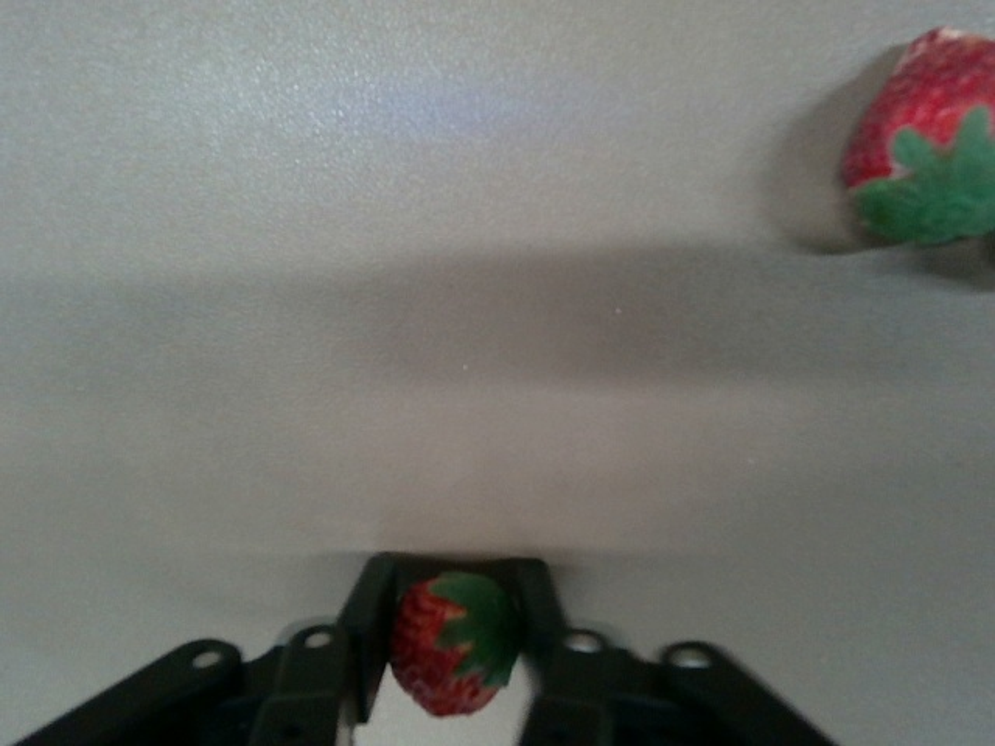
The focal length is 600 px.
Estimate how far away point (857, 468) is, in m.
0.138
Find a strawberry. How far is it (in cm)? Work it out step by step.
Location: (454, 641)
Edges: (394, 624), (513, 664)
Span in the image = √((513 − 394)² + (664 − 624)²) = 126 px
Physical span ≈ 2.9 cm
Depth = focal length × physical span / span in the image = 600 × 2.9 / 126 = 13.8 cm
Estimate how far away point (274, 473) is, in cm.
15.0
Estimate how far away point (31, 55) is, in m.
0.126
